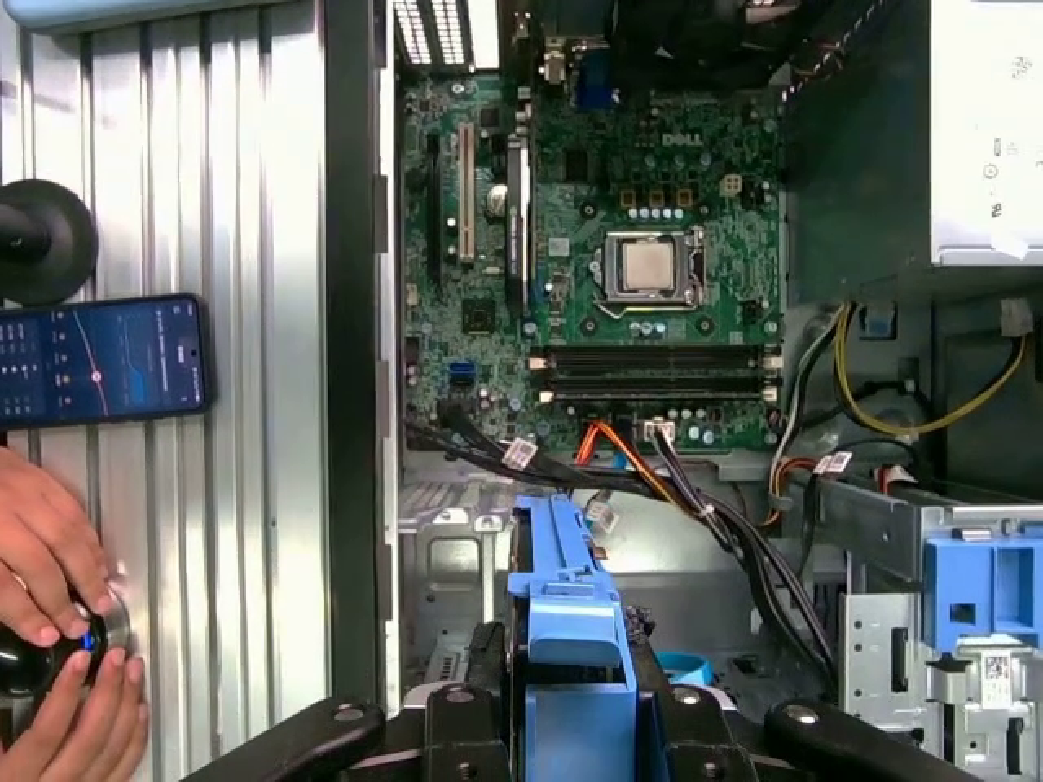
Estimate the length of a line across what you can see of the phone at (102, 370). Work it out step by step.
Real span: about 7.9 cm
Edge pixels: (96, 301), (107, 421)
Span in pixels = sqrt((107 - 96)^2 + (421 - 301)^2) = 121 px
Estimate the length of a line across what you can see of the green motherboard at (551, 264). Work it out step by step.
Real span: about 24.4 cm
Edge pixels: (404, 264), (781, 264)
Span in pixels = 781 - 404 = 377 px
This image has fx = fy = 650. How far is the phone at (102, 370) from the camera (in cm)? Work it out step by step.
Distance from the camera = focal length * real span / span in pixels = 650 * 7.9 / 121 = 42.4 cm
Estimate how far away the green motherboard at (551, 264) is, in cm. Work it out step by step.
Distance from the camera = focal length * real span / span in pixels = 650 * 24.4 / 377 = 42.1 cm
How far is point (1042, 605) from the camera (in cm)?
26.8
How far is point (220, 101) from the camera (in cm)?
43.0
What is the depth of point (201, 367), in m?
0.417
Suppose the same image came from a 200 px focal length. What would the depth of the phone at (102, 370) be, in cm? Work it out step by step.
Distance from the camera = focal length * real span / span in pixels = 200 * 7.9 / 121 = 13.1 cm
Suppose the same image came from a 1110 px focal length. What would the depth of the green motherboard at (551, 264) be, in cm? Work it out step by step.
Distance from the camera = focal length * real span / span in pixels = 1110 * 24.4 / 377 = 71.8 cm
